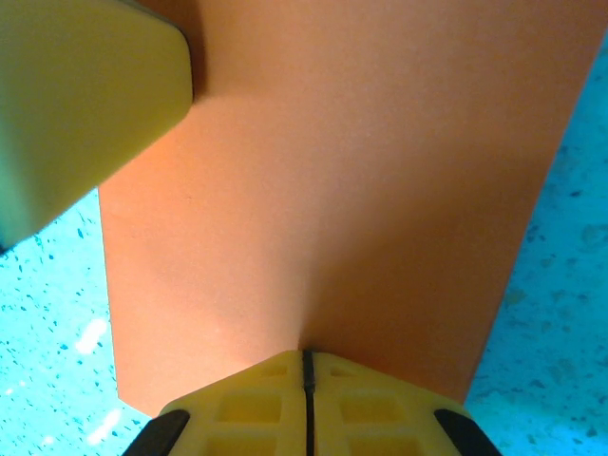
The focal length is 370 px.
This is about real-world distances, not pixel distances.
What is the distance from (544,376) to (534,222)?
32mm

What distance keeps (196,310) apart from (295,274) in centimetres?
3.3

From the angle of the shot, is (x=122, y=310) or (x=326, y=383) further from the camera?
(x=122, y=310)

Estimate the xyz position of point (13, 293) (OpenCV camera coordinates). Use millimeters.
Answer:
(-106, 22, 133)

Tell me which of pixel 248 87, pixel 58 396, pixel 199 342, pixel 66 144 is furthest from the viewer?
pixel 58 396

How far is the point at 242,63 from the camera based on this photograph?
0.222ft

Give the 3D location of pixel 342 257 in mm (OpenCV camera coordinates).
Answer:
(7, 5, 75)

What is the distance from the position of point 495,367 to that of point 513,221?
3.2cm

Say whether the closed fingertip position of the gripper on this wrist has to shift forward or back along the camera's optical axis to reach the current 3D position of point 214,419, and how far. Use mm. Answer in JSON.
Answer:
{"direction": "back", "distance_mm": 32}

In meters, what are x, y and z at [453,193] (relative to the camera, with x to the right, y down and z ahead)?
(0.025, -0.007, 0.063)

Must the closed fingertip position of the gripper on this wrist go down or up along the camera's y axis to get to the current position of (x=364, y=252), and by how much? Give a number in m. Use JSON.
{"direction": "up", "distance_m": 0.031}

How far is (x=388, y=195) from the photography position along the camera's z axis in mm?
67

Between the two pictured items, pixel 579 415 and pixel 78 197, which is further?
pixel 579 415

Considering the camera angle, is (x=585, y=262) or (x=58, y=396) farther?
(x=58, y=396)

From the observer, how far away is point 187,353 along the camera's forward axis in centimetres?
10.6

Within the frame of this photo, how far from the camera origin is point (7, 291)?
13.5 cm

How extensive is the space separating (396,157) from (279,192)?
2.4 cm

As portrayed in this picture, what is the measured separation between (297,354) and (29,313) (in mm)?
110

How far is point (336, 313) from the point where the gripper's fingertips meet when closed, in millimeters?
21

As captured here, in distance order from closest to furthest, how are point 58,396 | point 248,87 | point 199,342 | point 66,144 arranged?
1. point 66,144
2. point 248,87
3. point 199,342
4. point 58,396

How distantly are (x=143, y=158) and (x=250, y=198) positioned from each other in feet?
0.096

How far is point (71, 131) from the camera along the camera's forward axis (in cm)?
4.7

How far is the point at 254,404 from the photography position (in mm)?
71

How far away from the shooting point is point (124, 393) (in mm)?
127

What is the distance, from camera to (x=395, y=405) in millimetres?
67

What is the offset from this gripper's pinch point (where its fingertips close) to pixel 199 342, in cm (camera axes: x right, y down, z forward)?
(-3.1, -0.4, 0.9)

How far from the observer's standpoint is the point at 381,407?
0.229 feet
